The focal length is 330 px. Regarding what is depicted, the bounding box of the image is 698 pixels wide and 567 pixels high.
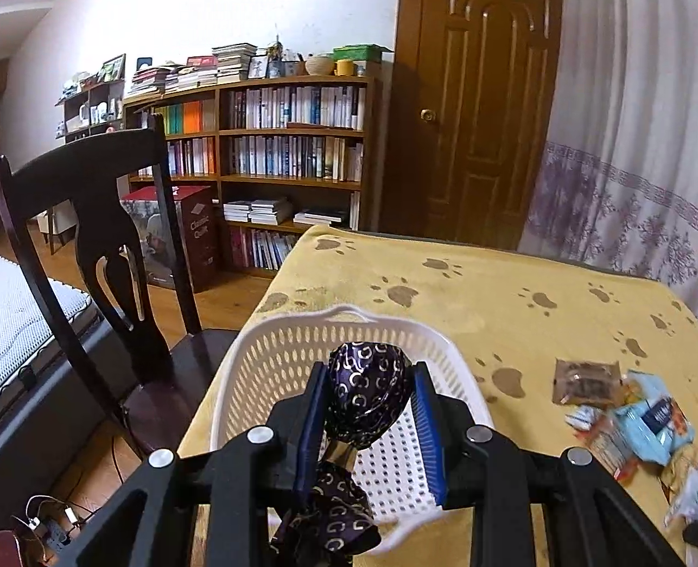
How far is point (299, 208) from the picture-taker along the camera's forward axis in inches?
72.84

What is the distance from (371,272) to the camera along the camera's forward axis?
17.95 inches

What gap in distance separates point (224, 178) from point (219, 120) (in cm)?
32.8

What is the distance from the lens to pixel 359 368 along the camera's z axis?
10.6 cm

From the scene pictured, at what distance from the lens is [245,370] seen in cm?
22.1

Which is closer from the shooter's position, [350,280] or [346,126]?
[350,280]

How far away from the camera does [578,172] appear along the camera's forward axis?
3.589 ft

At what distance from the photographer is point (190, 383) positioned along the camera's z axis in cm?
64.7

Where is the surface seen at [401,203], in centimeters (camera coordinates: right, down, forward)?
(28.4, -43.4, 176.6)

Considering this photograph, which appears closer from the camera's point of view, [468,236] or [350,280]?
[350,280]

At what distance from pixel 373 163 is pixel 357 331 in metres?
1.517

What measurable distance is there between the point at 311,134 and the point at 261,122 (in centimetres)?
30.2

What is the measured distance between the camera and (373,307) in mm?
393

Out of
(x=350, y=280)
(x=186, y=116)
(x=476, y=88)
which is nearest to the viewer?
(x=350, y=280)

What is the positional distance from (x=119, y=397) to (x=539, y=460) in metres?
1.375

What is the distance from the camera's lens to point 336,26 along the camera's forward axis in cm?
136.5

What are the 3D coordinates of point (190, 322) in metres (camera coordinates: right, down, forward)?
(-0.412, 0.099, 0.792)
